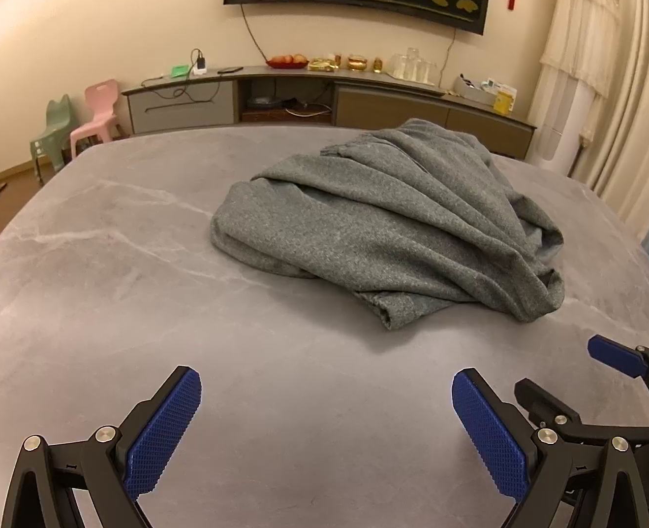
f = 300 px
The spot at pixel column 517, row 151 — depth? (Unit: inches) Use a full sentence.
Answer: The range from the camera to the spot at pixel column 517, row 151 is 58.9 in.
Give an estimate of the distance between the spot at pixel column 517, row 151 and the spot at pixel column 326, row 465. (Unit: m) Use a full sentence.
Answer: The distance from the spot at pixel column 517, row 151 to the spot at pixel column 326, row 465 is 1.954 m.
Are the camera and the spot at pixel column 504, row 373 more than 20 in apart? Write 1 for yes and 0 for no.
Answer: 0
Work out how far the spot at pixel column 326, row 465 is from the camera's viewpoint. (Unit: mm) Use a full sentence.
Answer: The spot at pixel column 326, row 465 lies at roughly 151 mm from the camera.
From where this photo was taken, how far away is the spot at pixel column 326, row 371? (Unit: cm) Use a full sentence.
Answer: Measured from the camera, the spot at pixel column 326, row 371 is 19.8 cm away.
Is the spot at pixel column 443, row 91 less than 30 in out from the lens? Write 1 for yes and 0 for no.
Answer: 0
